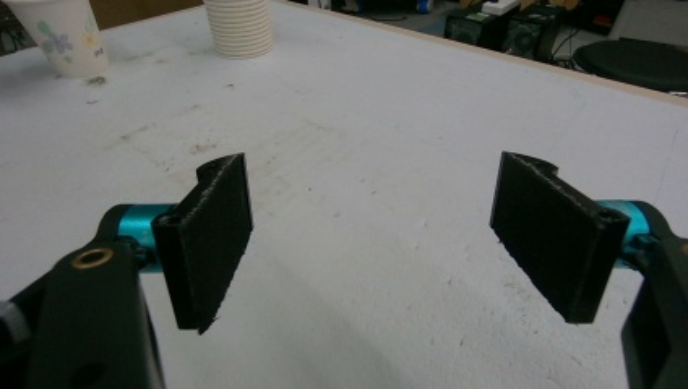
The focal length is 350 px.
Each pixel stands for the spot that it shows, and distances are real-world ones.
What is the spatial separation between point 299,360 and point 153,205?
0.11 m

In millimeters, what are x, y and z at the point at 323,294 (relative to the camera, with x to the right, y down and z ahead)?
(-10, 52, 184)

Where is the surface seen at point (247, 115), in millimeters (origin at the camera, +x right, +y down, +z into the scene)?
(-88, -73, 323)

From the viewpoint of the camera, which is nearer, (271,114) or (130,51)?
(271,114)

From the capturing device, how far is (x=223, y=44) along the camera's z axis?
42.1 centimetres

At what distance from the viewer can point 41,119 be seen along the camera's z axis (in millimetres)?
329

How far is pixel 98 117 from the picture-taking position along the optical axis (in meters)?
0.33

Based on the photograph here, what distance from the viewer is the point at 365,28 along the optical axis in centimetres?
49.5

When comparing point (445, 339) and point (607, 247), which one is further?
point (445, 339)

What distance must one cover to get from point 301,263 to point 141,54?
399 mm

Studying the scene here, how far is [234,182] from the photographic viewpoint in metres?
0.10

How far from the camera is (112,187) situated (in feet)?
0.83

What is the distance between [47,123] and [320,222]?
289 mm

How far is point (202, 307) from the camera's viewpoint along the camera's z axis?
80 mm

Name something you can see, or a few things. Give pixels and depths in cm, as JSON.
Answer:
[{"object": "single cup", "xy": [64, 38], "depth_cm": 36.9}]

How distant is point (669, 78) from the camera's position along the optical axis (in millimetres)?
821

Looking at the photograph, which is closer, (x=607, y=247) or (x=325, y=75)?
(x=607, y=247)

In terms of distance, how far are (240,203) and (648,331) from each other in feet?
0.33
